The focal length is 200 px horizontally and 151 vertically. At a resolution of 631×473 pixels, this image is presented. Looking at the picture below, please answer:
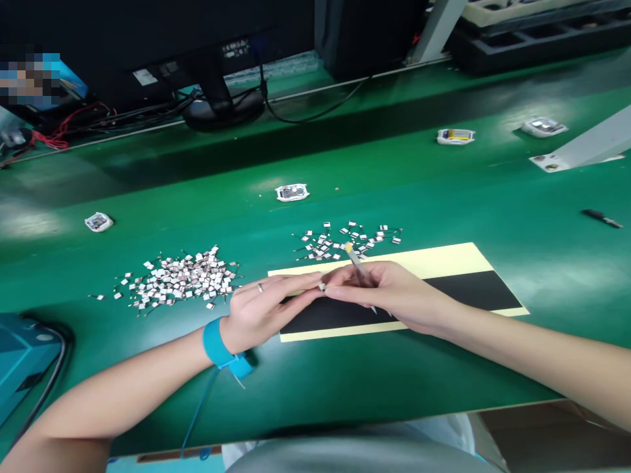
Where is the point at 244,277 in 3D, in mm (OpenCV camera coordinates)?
(-98, 75, 263)

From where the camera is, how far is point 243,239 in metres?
0.29

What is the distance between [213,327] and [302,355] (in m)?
0.11

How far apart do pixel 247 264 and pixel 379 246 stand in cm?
18.1

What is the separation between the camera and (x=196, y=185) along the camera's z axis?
1.174 ft

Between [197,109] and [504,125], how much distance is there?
60.0 centimetres

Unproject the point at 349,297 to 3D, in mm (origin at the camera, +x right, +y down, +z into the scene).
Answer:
(28, 72, 189)

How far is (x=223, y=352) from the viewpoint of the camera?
17.9cm

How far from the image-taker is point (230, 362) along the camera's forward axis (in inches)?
7.15

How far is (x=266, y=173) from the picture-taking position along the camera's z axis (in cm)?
36.9

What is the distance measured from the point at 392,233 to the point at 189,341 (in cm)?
30.1

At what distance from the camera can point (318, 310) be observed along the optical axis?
25.1 cm

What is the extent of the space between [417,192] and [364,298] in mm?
249

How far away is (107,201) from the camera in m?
0.34

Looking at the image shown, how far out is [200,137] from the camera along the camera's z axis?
0.46 meters

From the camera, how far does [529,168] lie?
374 millimetres

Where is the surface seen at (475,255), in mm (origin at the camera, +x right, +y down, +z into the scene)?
(190, 32, 297)
